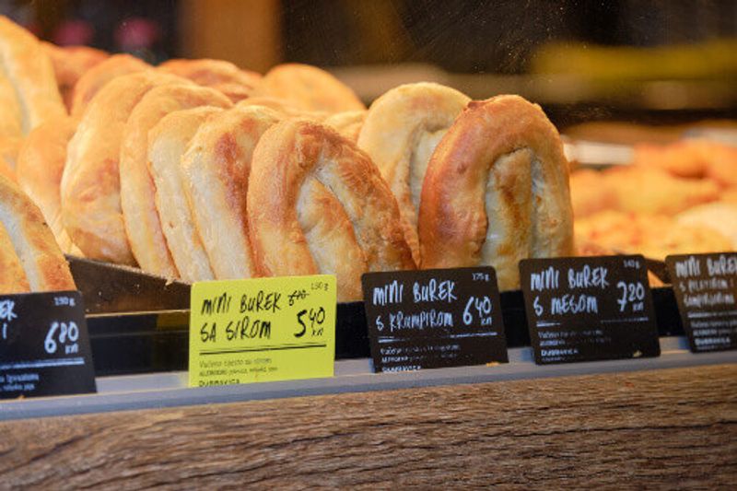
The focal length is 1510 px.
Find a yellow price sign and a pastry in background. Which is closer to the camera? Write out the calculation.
Yellow price sign: at (263, 330), depth ≈ 83.6 cm
Pastry in background: at (142, 176), depth ≈ 98.8 cm
Comparison: 83.6 < 98.8
Answer: yellow price sign
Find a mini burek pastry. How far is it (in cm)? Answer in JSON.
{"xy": [497, 192], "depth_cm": 97.8}
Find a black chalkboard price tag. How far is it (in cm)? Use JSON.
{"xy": [434, 319], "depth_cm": 87.7}
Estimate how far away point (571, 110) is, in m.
1.001
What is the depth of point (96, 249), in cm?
100.9
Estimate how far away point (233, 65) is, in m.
1.160
